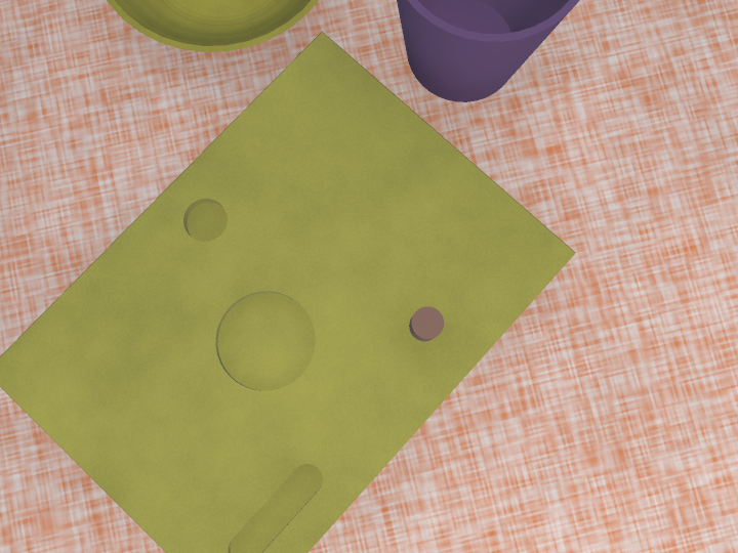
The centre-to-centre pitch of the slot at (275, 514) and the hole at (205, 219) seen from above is 5.1in.
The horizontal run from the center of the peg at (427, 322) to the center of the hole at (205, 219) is 4.2in.
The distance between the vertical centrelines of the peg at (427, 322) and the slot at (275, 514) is 3.9in.
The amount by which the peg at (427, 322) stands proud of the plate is 0.7in.
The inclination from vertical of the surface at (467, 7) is 90 deg.
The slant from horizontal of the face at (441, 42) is 82 deg.
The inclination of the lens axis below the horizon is 82 deg.
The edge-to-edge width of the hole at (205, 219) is 0.8in.
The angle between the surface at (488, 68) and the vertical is 8 deg.
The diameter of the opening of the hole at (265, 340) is 1.7in.
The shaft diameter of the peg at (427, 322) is 0.5in.
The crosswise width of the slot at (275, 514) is 0.5in.
